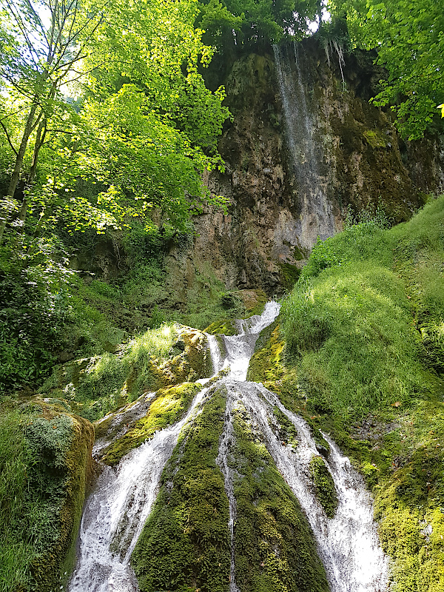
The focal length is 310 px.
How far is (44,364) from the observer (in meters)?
6.98

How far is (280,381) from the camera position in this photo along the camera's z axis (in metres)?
5.86

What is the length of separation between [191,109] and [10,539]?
1302 centimetres

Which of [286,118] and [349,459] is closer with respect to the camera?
[349,459]

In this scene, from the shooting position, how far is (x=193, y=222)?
48.2 feet

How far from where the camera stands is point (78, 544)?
3254 mm

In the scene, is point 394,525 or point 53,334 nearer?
point 394,525

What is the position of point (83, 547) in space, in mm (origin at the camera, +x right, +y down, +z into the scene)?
(-1434, 2604, 3250)

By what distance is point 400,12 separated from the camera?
7.64 meters

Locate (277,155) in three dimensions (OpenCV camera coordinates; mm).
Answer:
(2841, -7131, 15992)

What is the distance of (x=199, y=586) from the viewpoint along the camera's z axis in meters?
2.81

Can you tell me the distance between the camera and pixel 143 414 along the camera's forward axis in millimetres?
5293

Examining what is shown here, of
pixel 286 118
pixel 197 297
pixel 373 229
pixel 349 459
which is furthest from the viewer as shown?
pixel 286 118

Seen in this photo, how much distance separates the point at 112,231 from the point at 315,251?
7634 millimetres

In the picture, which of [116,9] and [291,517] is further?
[116,9]

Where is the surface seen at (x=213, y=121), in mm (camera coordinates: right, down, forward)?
(-326, -6667, 12031)

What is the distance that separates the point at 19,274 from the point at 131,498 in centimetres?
532

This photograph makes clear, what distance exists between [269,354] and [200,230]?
9.07m

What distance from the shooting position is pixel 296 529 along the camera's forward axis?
3.29m

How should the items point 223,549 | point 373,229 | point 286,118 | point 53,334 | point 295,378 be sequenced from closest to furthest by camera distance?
point 223,549, point 295,378, point 53,334, point 373,229, point 286,118

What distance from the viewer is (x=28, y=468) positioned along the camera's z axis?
309cm

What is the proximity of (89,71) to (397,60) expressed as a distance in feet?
27.1

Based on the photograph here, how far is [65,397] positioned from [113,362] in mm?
1244
